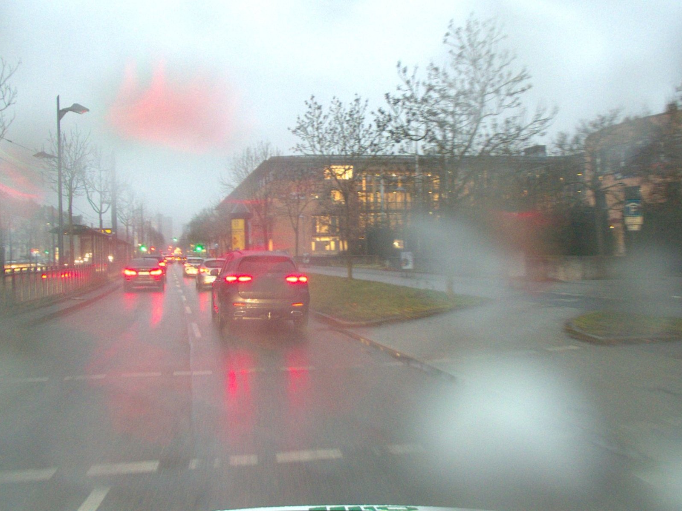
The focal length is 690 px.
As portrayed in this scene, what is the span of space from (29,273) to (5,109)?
13.0 feet

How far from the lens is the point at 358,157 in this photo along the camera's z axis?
107 feet

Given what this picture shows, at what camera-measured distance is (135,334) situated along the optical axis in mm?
14023

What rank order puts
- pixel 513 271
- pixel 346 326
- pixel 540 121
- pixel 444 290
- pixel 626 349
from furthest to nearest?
1. pixel 513 271
2. pixel 444 290
3. pixel 540 121
4. pixel 346 326
5. pixel 626 349

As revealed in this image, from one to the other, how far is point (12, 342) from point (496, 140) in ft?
48.9

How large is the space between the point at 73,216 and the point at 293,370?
18.9 meters

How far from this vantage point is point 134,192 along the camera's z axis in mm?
41627

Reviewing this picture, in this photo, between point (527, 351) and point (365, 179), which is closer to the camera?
point (527, 351)

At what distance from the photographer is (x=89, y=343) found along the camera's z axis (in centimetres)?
1251

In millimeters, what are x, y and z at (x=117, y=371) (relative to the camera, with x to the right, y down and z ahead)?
(-3050, 1517, 9347)

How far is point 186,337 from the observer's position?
43.8ft

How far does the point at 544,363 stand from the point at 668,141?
51.9ft

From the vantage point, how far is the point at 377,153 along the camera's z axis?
31303 millimetres

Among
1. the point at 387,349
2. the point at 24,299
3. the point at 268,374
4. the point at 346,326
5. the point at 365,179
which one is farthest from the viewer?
the point at 365,179

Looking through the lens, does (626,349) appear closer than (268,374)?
Yes

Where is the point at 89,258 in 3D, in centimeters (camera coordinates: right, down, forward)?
(-1140, 15, 3094)

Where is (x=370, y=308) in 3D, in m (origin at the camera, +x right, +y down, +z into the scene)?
(0.79, 1.35, 18.44)

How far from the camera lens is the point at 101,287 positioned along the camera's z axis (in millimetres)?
31889

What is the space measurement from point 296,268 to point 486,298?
9.21 m

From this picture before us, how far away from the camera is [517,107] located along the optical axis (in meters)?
20.4

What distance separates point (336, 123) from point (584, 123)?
10.8m

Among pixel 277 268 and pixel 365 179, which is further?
pixel 365 179

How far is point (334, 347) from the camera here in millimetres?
13396
